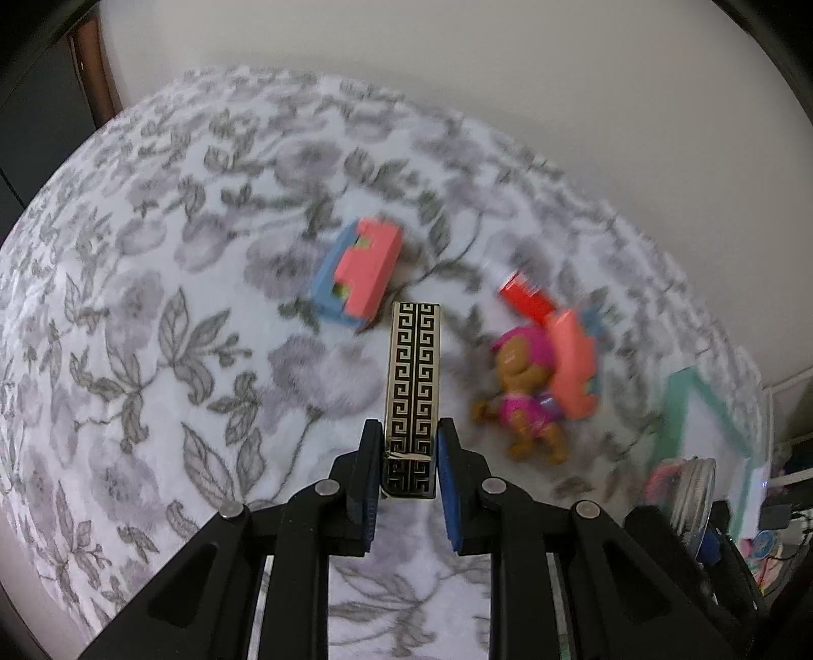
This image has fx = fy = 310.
From this view, does the gold patterned box at (410, 418) appear narrower than 3.3 centimetres? Return a boolean.

True

Hey, how would you shift the red glue tube at (518, 292) so it ends up where the gold patterned box at (410, 418) is? Use the camera's left/right, up/down and forward/back.

Left: 7.3 centimetres, down: 6.5 centimetres and back: 7.7 centimetres.

